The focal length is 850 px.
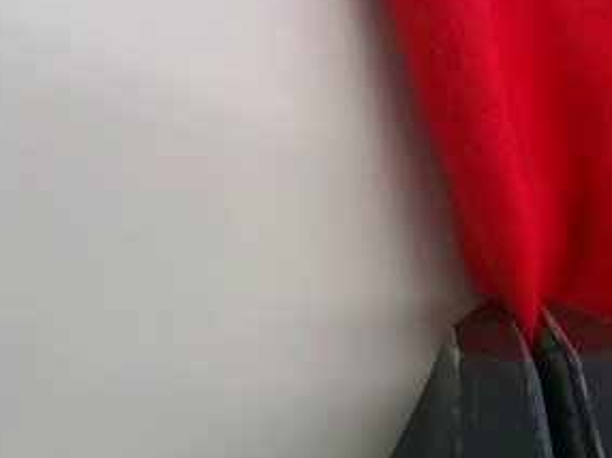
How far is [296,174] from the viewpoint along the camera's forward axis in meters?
0.11

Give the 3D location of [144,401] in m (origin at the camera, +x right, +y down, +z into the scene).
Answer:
(-0.016, 0.017, 0.087)

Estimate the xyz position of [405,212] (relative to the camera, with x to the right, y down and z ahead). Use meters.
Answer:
(0.013, -0.002, 0.113)

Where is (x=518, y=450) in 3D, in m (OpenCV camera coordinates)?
(0.016, 0.017, 0.063)

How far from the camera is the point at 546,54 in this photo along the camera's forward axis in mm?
118

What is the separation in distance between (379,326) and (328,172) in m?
0.02

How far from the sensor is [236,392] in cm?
9.0

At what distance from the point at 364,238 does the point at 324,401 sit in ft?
0.08

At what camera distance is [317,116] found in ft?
0.39

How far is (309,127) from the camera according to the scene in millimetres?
117

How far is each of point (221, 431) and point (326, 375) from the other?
14mm

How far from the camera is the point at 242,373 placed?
0.09 meters

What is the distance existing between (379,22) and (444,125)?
0.04 meters

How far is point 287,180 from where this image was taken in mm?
110

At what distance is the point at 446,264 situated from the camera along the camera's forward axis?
4.28 inches

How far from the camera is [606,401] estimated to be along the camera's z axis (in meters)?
0.07

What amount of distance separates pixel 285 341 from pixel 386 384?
12 mm

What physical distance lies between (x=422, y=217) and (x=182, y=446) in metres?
0.05
